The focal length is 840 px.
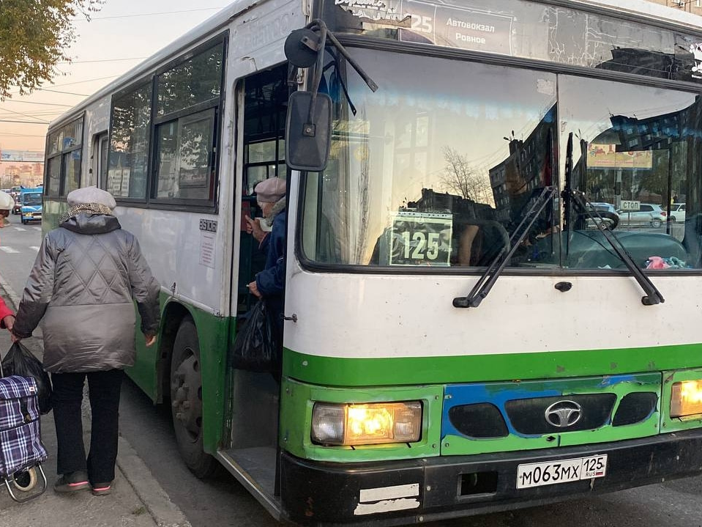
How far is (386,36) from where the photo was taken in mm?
3741

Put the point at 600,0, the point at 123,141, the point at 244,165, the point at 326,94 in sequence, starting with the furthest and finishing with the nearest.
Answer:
the point at 123,141 → the point at 244,165 → the point at 600,0 → the point at 326,94

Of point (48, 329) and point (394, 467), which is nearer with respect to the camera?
point (394, 467)

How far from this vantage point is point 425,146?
12.5 feet

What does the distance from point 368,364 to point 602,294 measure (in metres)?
1.25

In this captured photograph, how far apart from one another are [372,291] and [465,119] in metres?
0.92

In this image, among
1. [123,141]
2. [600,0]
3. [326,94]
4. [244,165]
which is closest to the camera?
[326,94]

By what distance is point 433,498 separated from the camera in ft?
12.0

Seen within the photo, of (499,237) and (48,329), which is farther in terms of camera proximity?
(48,329)

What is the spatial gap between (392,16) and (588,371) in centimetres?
189

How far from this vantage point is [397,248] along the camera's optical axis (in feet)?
12.2

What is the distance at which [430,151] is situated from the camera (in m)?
3.81

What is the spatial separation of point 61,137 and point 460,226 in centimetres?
908

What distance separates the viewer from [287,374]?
3.84 meters

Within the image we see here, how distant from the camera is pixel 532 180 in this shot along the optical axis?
396cm

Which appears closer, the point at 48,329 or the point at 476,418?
the point at 476,418

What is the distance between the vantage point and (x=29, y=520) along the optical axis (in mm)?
4535

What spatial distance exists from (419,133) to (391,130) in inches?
5.5

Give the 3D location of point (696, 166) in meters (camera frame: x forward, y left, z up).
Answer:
(4.43, -1.82, 0.51)

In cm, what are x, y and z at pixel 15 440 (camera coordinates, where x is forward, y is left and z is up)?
(468, 185, -98)

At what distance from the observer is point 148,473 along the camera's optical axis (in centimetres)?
525

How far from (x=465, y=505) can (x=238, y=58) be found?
9.01ft

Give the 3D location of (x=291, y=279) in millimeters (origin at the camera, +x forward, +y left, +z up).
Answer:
(3818, 268, -73)
